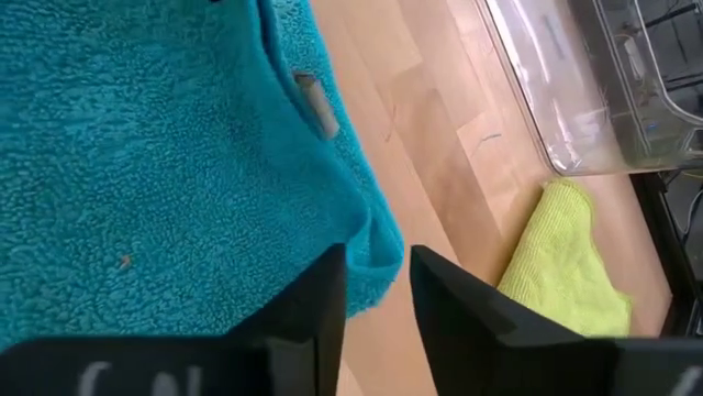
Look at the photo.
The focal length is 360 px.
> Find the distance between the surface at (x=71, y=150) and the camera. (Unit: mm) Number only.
106
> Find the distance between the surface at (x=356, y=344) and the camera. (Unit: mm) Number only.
172
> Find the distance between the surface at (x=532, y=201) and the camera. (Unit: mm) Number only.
274
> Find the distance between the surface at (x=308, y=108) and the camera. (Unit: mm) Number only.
151
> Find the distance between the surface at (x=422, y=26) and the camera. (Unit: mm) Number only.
227
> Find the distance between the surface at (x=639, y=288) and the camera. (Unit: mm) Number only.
364
